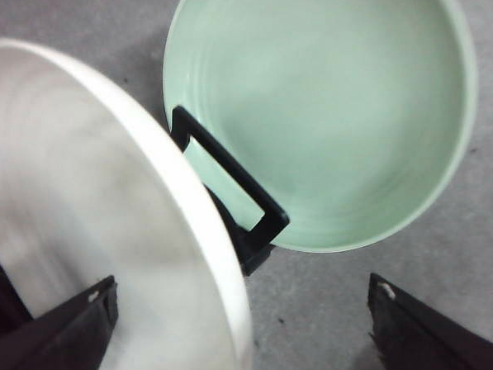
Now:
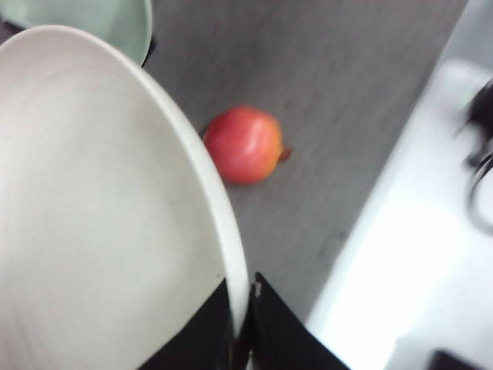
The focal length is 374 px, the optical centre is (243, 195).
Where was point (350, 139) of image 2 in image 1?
out of view
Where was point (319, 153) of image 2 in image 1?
out of view
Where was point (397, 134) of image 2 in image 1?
out of view
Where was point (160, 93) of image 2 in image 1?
moved
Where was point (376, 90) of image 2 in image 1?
out of view
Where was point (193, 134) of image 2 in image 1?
moved
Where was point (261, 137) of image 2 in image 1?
out of view
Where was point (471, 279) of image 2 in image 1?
out of view
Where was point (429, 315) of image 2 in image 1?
out of view
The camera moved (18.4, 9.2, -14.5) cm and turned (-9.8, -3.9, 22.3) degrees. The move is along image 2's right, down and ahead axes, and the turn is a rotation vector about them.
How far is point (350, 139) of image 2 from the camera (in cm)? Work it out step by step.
Match in image 1: out of view, so can't triangulate
Depth by eye ≈ 43.0 cm
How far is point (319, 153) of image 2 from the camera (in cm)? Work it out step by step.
Match in image 1: out of view, so can't triangulate
Depth by eye ≈ 42.9 cm
